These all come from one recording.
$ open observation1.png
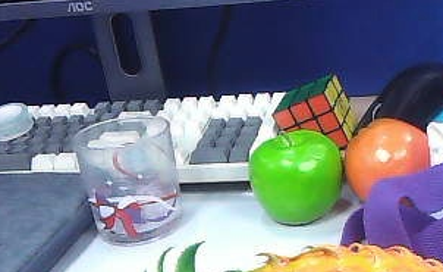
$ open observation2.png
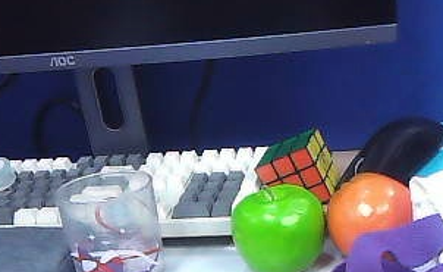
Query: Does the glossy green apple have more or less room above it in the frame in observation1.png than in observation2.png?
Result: less
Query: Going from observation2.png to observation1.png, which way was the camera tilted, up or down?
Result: down
